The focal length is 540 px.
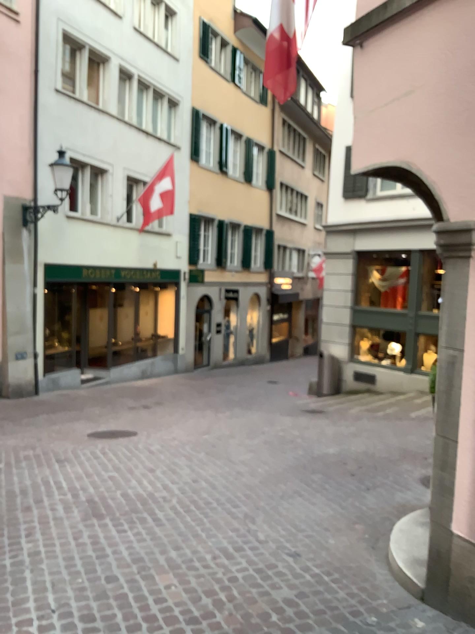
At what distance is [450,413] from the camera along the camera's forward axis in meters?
3.02

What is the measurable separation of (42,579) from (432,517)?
2399 mm

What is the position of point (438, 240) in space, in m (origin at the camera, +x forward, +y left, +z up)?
(3.02, -1.12, 0.42)

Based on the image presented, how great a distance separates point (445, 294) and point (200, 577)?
230cm

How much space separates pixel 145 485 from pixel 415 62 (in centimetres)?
405

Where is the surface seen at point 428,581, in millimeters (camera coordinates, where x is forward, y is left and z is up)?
(3240, -1146, -1612)

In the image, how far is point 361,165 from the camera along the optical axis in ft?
12.1

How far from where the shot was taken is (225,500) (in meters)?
4.72

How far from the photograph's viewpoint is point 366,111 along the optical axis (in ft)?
12.3

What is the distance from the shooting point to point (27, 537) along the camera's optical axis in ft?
12.5

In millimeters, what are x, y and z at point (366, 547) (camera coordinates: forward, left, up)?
(3947, -940, -1709)

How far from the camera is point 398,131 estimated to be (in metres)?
3.42

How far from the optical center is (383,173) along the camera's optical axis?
3508 millimetres

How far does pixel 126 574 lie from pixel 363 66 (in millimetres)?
3772

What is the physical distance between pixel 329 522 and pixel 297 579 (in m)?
1.00

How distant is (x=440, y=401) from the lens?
10.2ft

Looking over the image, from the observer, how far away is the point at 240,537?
400 cm
